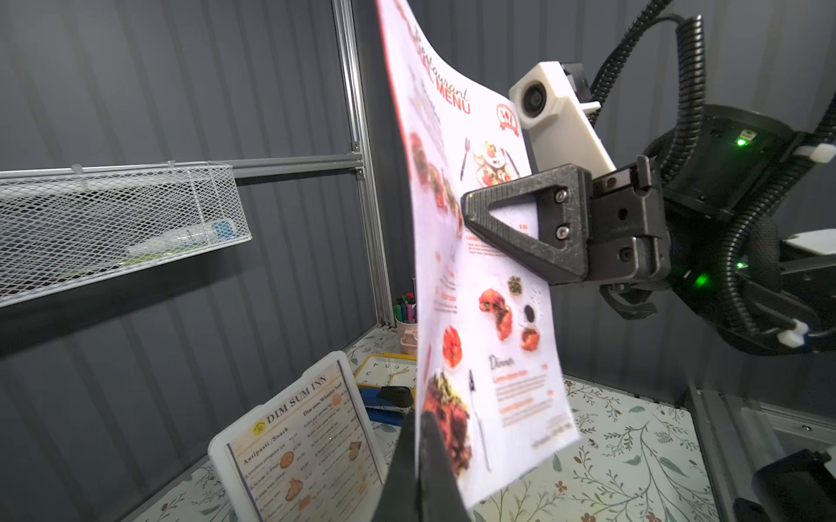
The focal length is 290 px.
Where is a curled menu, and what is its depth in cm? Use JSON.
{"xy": [489, 365], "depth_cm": 15.6}
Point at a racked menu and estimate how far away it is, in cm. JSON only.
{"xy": [300, 453], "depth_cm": 33.5}
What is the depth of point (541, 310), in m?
0.18
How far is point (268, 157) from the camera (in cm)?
59.1
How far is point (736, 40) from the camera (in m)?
0.39
